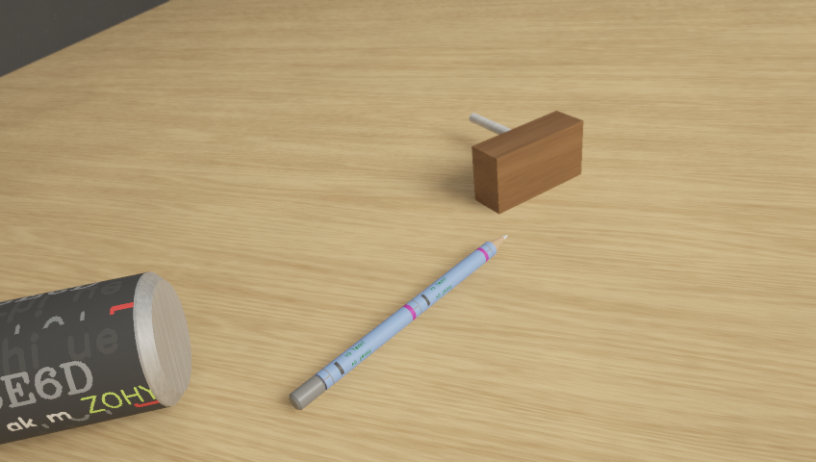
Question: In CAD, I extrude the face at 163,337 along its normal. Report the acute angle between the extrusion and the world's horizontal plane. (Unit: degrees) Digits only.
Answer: 0

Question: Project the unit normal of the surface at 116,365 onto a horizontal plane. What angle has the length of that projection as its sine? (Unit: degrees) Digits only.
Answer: 64

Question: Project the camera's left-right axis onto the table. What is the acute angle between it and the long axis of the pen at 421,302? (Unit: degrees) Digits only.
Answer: 46

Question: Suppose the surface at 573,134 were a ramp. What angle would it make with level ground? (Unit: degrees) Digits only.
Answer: 90

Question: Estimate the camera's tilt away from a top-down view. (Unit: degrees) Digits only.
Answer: 56

